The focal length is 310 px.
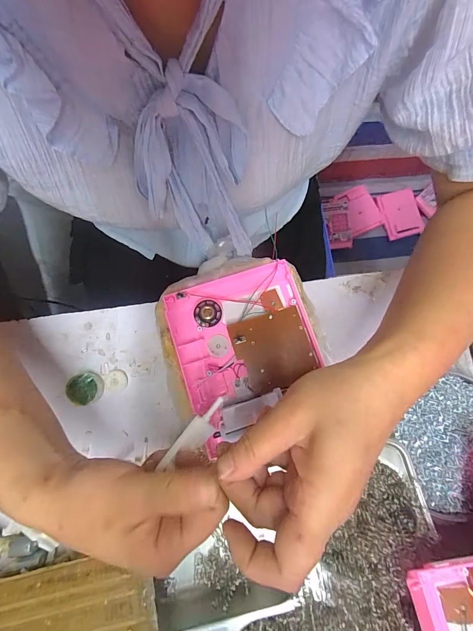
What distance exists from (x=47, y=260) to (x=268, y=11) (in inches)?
32.08

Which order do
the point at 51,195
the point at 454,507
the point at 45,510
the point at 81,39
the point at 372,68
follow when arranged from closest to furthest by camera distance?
the point at 81,39
the point at 45,510
the point at 372,68
the point at 51,195
the point at 454,507

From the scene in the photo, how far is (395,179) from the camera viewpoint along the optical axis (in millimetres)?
1106

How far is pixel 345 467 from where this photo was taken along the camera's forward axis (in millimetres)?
157

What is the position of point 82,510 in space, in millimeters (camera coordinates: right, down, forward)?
(-87, 110, 177)

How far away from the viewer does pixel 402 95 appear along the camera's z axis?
211mm

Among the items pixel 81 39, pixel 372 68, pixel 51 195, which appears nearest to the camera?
pixel 81 39

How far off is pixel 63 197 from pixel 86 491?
0.222 m

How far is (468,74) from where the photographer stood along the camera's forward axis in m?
0.192

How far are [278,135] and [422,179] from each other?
111.5cm

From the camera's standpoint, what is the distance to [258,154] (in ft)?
0.826

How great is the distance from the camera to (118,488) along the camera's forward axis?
18.0cm

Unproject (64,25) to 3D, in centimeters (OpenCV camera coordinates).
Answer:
(-8.5, -14.4, 15.7)

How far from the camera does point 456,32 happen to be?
0.170m

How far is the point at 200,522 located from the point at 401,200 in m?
1.201

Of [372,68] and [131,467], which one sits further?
[372,68]

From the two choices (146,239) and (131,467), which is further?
(146,239)

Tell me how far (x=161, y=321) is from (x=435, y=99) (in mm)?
277

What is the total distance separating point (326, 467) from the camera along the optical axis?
0.521 feet

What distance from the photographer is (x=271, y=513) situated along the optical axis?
182 mm

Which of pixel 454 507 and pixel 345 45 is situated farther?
pixel 454 507

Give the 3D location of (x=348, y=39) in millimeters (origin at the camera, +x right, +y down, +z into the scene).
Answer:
(68, -167, 190)

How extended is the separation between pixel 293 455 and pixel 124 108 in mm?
240
